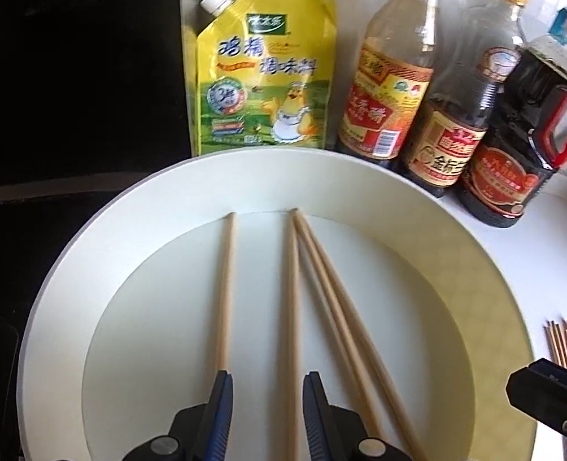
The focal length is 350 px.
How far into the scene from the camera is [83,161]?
28.6cm

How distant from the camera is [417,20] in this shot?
225 mm

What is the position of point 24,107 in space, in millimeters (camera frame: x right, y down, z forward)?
(-221, -121, 228)

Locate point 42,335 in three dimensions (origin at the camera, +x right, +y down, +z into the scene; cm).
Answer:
(-12.5, 4.9, 14.1)

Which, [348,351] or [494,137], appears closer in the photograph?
[348,351]

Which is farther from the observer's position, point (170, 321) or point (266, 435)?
point (170, 321)

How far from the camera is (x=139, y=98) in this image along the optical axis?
0.249 metres

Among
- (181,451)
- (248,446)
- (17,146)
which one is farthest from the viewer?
(17,146)

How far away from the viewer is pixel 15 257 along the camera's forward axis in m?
0.244

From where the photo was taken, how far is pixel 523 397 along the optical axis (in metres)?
0.112

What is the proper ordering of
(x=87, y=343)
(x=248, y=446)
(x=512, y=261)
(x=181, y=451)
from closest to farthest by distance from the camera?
(x=181, y=451) → (x=248, y=446) → (x=87, y=343) → (x=512, y=261)

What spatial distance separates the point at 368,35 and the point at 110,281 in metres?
0.271

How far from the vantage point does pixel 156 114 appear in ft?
0.866

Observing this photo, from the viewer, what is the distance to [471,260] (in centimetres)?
21.3

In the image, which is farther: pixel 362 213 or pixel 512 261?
pixel 512 261

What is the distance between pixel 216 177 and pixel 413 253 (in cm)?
15.5

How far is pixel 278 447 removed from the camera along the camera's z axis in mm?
164

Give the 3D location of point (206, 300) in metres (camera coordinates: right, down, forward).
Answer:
(-0.050, 0.045, 0.218)

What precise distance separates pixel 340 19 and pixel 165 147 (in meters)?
0.198

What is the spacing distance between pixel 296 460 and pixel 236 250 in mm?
146

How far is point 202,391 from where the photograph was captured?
181 millimetres

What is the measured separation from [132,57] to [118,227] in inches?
5.19
